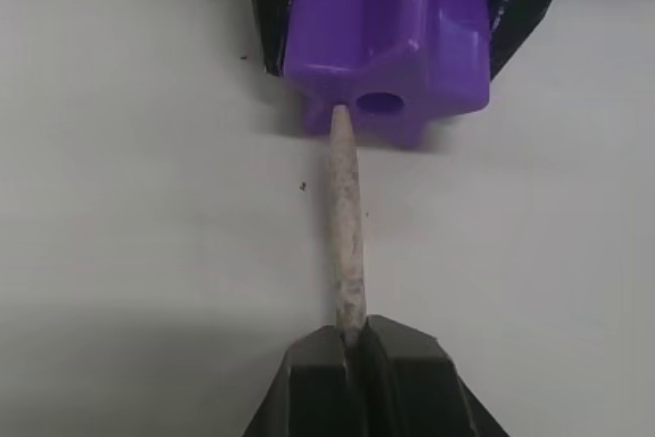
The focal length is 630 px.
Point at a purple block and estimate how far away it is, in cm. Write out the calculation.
Location: (388, 32)
Edge pixels: (290, 26), (488, 26)
Size in the image = 488 − 290 = 198 px
True size ≈ 3.2 cm
Distance from the camera = focal length × true size / size in the image = 630 × 3.2 / 198 = 10.2 cm
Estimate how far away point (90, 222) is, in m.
0.108
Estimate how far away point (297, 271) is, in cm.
10.7
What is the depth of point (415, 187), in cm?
11.5
